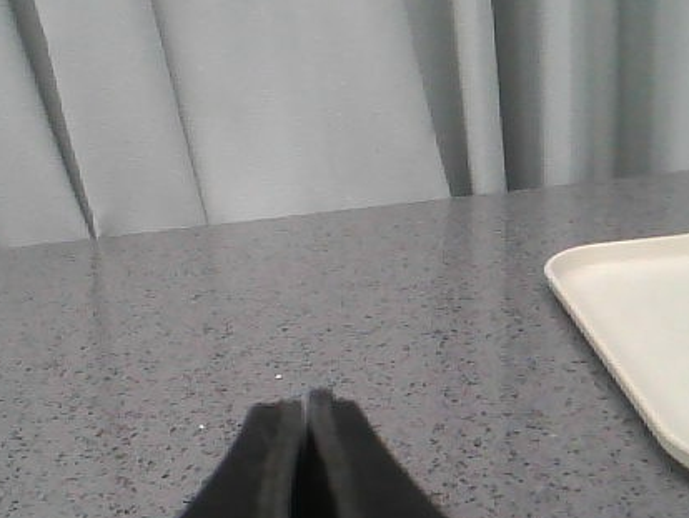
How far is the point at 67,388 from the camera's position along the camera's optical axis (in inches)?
15.13

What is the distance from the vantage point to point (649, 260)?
1.479 ft

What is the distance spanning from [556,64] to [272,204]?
240 millimetres

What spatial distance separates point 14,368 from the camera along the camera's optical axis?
412 millimetres

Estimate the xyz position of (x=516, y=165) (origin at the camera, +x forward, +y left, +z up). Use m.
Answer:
(0.666, -0.138, 0.075)

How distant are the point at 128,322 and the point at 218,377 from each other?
103mm

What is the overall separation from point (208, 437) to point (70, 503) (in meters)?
0.06

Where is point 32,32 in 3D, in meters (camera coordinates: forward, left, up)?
(0.591, 0.228, 0.165)

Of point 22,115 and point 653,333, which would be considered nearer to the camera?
point 653,333

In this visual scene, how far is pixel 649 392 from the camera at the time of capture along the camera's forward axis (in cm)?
32.3

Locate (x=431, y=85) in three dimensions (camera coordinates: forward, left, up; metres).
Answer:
(0.628, -0.066, 0.132)

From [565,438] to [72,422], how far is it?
20.5cm

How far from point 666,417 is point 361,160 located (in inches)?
14.30

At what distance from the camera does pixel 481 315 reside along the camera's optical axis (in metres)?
0.41

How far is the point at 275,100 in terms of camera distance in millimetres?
616

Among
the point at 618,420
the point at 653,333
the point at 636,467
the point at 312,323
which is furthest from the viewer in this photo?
the point at 312,323

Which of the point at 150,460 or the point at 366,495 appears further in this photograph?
the point at 150,460

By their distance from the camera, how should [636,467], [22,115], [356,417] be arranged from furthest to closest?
[22,115], [636,467], [356,417]

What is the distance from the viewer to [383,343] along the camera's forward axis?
395mm

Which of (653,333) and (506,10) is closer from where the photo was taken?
(653,333)

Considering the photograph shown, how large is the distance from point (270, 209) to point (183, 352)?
9.81 inches

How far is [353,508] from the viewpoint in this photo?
8.6 centimetres

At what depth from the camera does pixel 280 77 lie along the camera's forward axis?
608 millimetres
